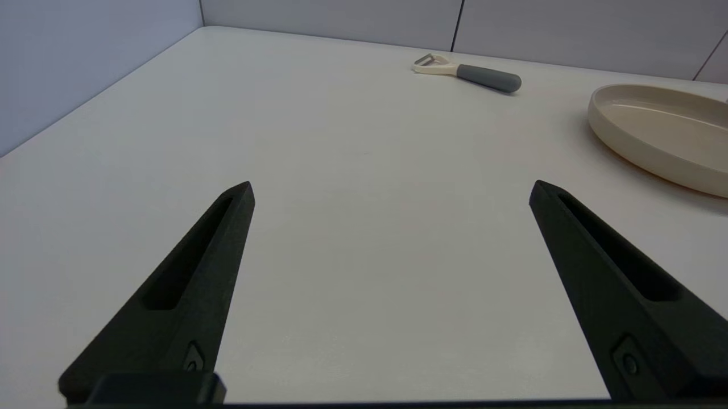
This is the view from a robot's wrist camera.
The peeler at <467, 72> or point <550, 366>: which one is farther away from the camera?
A) point <550, 366> B) the peeler at <467, 72>
B)
what is distance of point <560, 126> to the camera
A) 0.419 metres B) 0.199 metres
A)
How much further away from here is point <314, 32> than point <135, 129>?
A) 0.057 metres B) 0.262 metres C) 0.122 metres D) 0.027 metres
B)
For this image, determine the depth of point <100, 368>.
A) 0.061 metres B) 0.033 metres
A)
I'd like to know which is nearer the camera: point <470, 125> or point <678, 319>.
A) point <678, 319> B) point <470, 125>
A)
Tell me how far it is between the peeler at <467, 72> and point <470, 125>.
A) 0.132 metres B) 0.075 metres
A)
